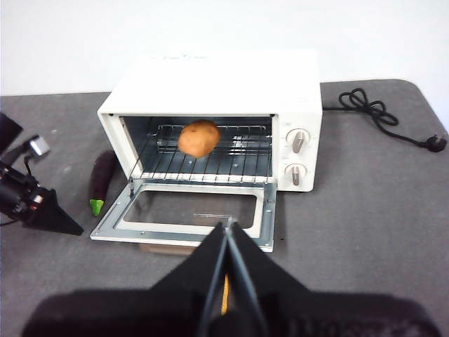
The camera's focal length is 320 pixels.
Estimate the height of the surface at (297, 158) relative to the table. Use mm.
approx. 110 mm
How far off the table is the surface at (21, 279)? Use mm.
approx. 0 mm
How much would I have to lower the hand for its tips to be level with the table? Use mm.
approx. 364 mm
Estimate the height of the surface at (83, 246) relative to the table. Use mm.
approx. 0 mm
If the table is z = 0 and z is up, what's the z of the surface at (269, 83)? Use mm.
approx. 203 mm
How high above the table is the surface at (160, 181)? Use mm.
approx. 37 mm
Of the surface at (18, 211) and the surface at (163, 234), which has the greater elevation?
the surface at (18, 211)
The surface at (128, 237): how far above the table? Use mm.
approx. 66 mm
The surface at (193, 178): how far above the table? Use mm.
approx. 45 mm
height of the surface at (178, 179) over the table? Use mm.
approx. 41 mm
